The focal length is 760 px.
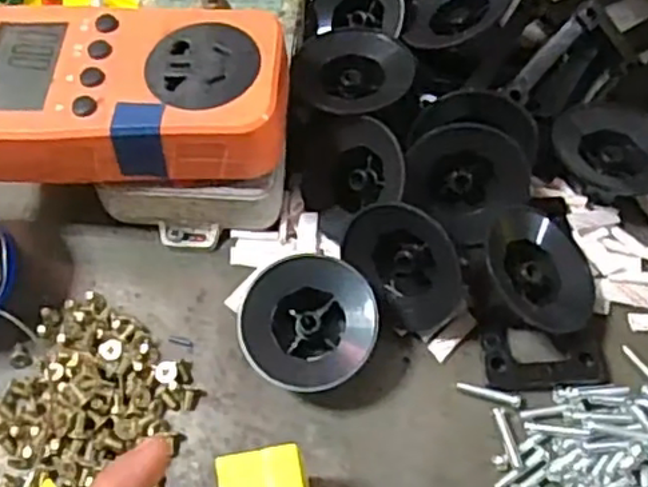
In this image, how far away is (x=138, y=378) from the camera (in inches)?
10.88

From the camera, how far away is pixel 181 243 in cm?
30.9

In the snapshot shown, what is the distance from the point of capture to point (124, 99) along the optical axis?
0.875 feet

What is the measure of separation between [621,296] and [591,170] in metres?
0.053

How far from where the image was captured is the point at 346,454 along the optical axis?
0.269m

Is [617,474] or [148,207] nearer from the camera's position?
[617,474]

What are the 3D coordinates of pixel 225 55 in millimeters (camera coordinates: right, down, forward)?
(-36, -69, 275)

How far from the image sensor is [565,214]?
30.3cm

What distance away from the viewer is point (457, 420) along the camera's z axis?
273 mm

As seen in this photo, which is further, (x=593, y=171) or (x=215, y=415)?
(x=593, y=171)

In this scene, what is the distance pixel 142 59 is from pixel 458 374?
16.5 centimetres

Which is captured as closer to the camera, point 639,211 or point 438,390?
point 438,390

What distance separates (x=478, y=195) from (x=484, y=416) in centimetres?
8.7

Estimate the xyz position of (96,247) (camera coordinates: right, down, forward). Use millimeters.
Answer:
(-95, 2, 312)

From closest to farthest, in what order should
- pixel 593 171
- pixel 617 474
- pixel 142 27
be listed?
pixel 617 474, pixel 142 27, pixel 593 171

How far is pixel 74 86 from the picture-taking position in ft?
0.881

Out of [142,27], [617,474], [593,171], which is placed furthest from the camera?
[593,171]

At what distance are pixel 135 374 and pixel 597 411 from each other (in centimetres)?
16.6

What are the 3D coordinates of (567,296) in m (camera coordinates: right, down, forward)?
(0.089, 0.020, 0.283)

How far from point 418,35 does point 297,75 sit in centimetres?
5.9

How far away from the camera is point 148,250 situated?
1.022ft

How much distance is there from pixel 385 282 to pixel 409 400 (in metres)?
0.046

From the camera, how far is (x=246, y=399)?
0.279 m
